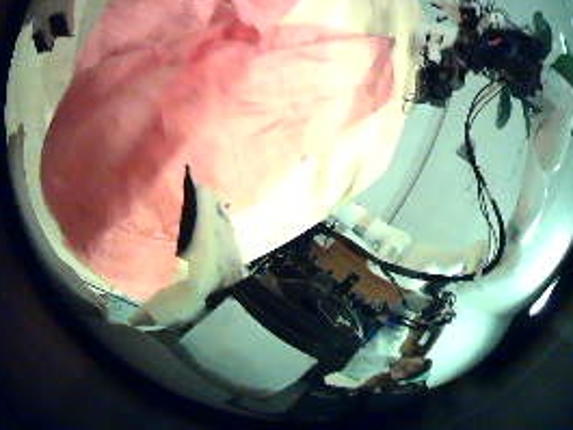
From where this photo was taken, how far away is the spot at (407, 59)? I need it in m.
0.255 meters
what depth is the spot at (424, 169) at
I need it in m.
0.942 meters
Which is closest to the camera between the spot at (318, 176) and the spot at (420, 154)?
the spot at (318, 176)
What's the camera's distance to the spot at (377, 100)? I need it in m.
0.264 meters
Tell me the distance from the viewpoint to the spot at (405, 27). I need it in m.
0.154 meters
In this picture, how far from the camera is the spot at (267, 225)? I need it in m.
0.370 meters
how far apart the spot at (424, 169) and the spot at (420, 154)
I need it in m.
0.122 meters
